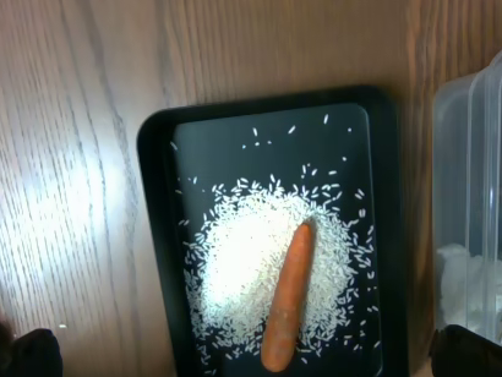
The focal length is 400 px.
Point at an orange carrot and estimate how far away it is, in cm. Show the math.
Location: (282, 331)
Edges: (272, 371), (306, 223)
Apparent span = sqrt((306 - 272)**2 + (371 - 223)**2) = 152 px
True span ~ 13.1 cm
Depth = focal length * true span / apparent span = 400 * 13.1 / 152 = 34.5 cm
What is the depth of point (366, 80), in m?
0.32
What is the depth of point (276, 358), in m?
0.34
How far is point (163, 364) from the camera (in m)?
0.37
